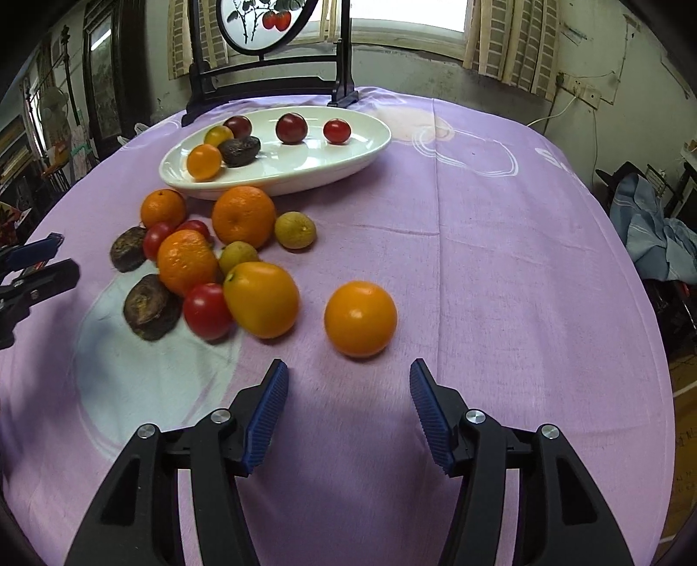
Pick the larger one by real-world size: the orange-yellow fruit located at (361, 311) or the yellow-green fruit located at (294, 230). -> orange-yellow fruit
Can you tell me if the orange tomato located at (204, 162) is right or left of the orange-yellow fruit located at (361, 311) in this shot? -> left
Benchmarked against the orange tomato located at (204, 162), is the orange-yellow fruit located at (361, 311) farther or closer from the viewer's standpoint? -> closer
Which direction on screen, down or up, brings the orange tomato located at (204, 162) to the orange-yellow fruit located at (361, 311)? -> down
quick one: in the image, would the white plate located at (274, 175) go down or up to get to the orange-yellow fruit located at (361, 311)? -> down
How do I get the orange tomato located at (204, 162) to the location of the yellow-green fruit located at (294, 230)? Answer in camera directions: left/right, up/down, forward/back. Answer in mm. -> 100 to the right; 83 down; 35 back
